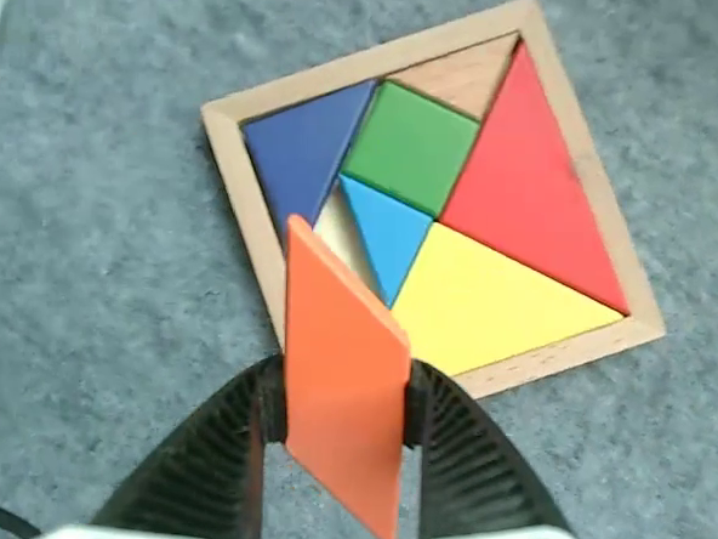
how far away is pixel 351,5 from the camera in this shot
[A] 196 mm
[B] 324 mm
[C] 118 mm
A
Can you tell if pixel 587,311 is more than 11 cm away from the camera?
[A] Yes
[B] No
A
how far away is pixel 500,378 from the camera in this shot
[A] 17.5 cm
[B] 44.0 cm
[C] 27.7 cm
A
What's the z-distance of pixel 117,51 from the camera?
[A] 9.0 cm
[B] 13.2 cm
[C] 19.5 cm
C
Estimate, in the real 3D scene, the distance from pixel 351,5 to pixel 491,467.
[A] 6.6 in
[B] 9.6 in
A
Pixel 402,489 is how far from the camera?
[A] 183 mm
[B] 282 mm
A
